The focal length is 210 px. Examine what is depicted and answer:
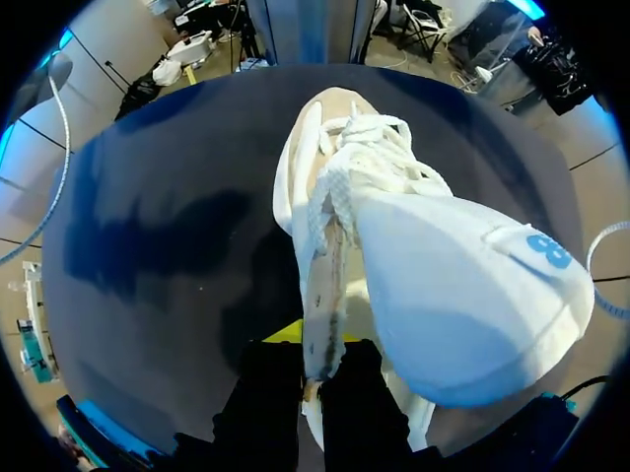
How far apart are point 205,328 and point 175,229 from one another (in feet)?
0.36

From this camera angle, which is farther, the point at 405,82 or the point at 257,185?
the point at 405,82

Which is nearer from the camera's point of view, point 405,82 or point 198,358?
point 198,358

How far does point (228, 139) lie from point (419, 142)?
0.724 ft

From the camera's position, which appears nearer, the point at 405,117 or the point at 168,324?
the point at 168,324

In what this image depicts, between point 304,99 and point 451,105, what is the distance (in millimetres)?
220

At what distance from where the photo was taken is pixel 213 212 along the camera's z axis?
0.629 ft

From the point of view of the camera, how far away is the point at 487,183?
198mm

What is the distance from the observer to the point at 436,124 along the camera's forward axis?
8.28 inches

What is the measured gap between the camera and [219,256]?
185 mm

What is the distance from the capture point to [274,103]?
0.21 m

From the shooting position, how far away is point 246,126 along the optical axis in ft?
0.68

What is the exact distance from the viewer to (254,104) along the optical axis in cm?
21.3

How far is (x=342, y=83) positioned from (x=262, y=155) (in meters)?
0.15

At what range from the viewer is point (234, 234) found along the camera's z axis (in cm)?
18.8

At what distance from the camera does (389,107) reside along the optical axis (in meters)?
0.21

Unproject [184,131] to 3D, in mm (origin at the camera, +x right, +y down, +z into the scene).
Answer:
(-170, -138, 209)

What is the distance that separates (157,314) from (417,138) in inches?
14.35

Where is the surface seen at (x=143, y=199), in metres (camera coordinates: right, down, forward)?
(-0.217, -0.048, 0.196)

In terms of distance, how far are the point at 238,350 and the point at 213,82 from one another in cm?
35.8

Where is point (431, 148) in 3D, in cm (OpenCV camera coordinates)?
(13.8, -10.5, 20.4)
